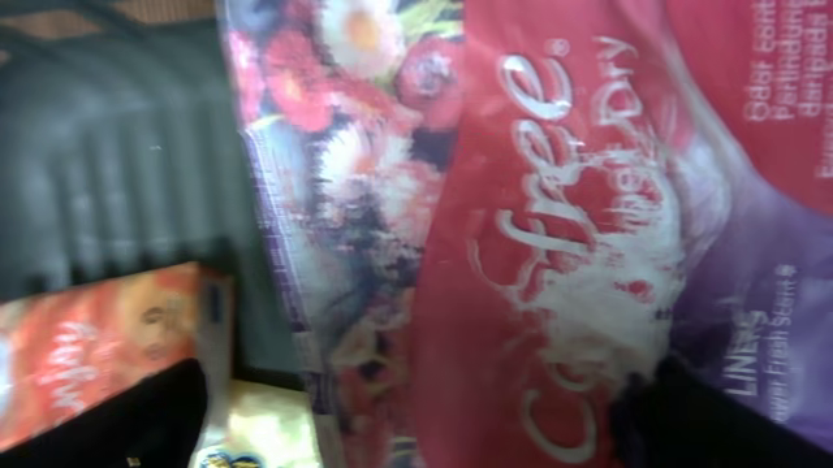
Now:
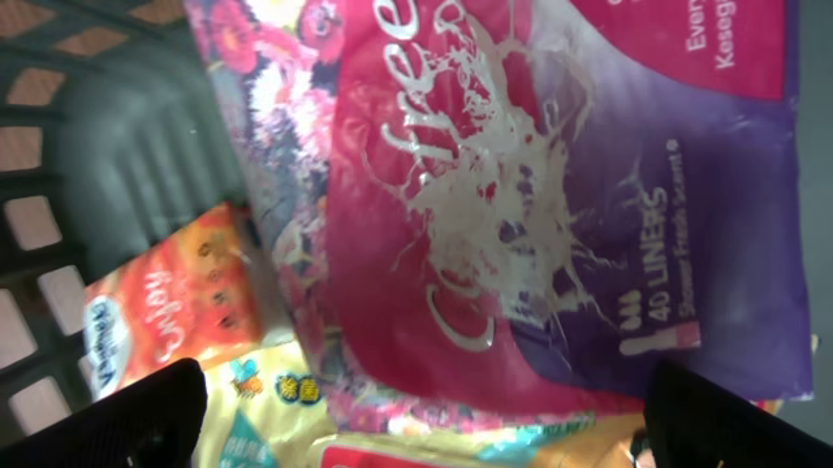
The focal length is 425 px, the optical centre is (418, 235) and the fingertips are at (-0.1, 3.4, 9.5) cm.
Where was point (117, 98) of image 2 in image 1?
[69, 93]
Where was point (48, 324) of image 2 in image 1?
out of view
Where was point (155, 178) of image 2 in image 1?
[94, 191]
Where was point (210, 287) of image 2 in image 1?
[143, 364]
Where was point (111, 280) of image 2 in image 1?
[10, 311]
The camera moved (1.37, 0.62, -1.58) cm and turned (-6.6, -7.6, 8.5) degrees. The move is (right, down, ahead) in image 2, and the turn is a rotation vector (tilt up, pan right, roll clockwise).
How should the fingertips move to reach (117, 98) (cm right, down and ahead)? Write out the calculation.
In image 1: (69, 93)
Lens distortion: small
Corrected for the turn = (69, 93) rotated by (6.6, 7.6, -8.5) degrees = (125, 100)
Shift in x = 125 - 117 = 8 px, too small to triangulate
Depth ≈ 16.1 cm
Right of the camera ≈ -11.6 cm
Down from the camera ≈ -5.3 cm
Offset = (right, down, depth) - fingertips = (-11.6, -5.3, 16.1) - (-0.1, 3.4, 9.5) = (-11.5, -8.7, 6.6) cm
If I closed now, would that point be between the fingertips? no
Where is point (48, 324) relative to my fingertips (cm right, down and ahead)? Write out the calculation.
In image 1: out of view, so can't triangulate
Depth ≈ 16.0 cm
Right of the camera ≈ -14.1 cm
Down from the camera ≈ 3.4 cm
Offset = (right, down, depth) - fingertips = (-14.1, 3.4, 16.0) - (-0.1, 3.4, 9.5) = (-14.0, 0.0, 6.5) cm
If I closed now, would that point be between the fingertips? no
